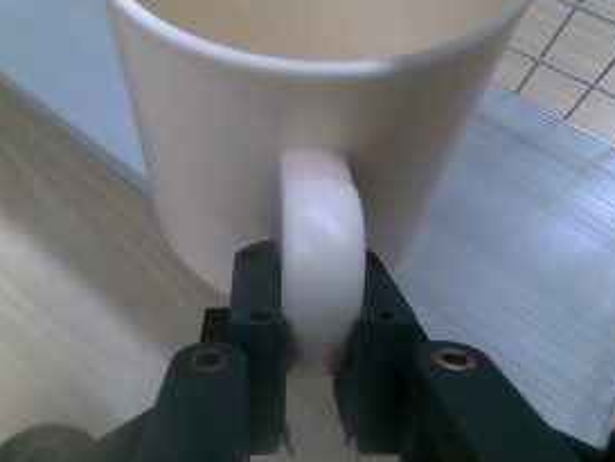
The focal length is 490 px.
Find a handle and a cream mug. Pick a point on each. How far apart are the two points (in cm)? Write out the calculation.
Handle: pixel (323, 221), depth ≈ 7.3 cm
Cream mug: pixel (307, 84), depth ≈ 7.1 cm
Offset across the image ≈ 2.0 cm
Depth offset = 7.3 − 7.1 = 0.2 cm
Distance = √(offset across the image² + depth offset²) = √(2.0² + 0.2²) = 2.0 cm
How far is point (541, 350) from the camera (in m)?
0.169
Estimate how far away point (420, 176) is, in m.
0.096
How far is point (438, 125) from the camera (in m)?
0.085
